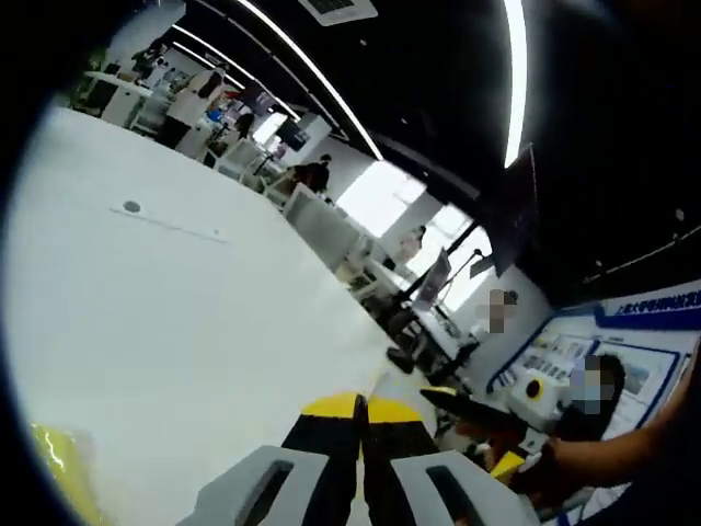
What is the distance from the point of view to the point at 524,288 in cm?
347.6

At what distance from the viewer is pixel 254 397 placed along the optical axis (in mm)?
217

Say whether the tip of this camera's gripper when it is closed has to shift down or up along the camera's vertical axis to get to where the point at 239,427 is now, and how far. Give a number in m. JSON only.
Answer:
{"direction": "down", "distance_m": 0.090}

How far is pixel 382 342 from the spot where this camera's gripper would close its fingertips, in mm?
545

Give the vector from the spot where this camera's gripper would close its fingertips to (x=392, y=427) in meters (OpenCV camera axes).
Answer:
(0.014, 0.002, -0.052)

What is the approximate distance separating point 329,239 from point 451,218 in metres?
3.96

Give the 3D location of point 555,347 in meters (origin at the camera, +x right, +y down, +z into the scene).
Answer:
(2.413, 0.791, 2.055)

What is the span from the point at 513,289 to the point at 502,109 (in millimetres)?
3074

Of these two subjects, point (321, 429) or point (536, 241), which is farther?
point (536, 241)

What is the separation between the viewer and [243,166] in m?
2.08

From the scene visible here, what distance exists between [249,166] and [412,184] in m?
3.56

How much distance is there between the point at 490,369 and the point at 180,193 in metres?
4.37

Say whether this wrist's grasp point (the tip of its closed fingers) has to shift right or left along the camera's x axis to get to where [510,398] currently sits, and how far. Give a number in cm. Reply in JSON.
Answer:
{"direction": "right", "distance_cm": 19.7}

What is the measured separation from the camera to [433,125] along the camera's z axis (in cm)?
271.8

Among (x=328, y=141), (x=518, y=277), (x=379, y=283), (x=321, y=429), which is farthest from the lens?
(x=328, y=141)

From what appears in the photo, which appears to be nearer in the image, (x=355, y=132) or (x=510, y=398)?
(x=510, y=398)

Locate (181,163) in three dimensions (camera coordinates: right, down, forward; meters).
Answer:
(-0.603, -0.402, 0.512)

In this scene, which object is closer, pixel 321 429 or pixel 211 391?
pixel 321 429

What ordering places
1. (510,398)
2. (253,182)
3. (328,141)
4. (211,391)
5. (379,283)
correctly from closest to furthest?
(211,391)
(510,398)
(379,283)
(253,182)
(328,141)

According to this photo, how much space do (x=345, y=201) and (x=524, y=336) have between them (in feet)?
15.36

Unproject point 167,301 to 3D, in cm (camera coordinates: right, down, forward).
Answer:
(-23.8, 2.1, 20.7)

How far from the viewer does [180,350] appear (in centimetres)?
18.2

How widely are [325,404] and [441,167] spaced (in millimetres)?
4414

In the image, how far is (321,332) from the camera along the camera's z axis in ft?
1.49

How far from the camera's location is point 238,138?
1824 millimetres

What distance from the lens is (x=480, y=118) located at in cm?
192.5

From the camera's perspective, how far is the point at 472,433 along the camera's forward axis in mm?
254
